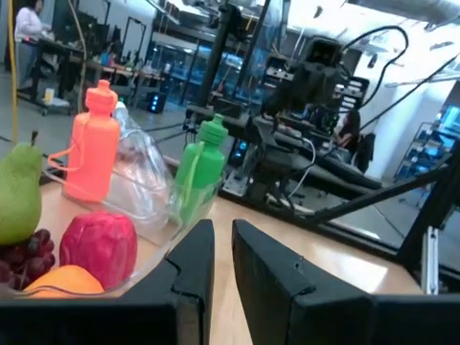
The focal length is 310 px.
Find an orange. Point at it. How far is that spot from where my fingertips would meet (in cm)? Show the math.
Where the fingertips would meet: pixel (221, 230), depth ~ 11.0 cm
Orange: pixel (70, 278), depth ~ 24.0 cm
Ahead = object depth - fingertip depth = 24.0 - 11.0 = 13.0 cm
Right of the fingertips ~ -10.5 cm
Down from the fingertips ~ 6.0 cm
Total distance = sqrt(ahead**2 + right**2 + down**2) = sqrt(13.0**2 + (-10.5)**2 + 6.0**2) = 17.8 cm
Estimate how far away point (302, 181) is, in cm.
111.6
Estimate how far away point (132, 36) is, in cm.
493.8
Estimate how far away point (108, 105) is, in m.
0.49
